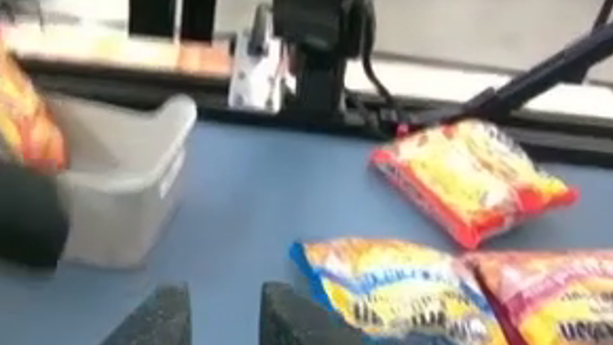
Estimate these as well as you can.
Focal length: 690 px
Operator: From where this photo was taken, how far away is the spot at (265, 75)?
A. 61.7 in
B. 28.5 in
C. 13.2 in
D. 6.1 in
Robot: B
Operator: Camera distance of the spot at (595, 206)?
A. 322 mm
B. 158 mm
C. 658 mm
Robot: C
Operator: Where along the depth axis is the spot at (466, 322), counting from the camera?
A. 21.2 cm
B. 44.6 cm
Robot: B
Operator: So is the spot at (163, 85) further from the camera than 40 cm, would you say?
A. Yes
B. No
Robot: A
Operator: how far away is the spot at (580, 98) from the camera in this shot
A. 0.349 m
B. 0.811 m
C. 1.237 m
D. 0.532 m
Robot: B
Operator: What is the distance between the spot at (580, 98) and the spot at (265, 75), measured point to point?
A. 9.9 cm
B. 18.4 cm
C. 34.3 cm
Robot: C
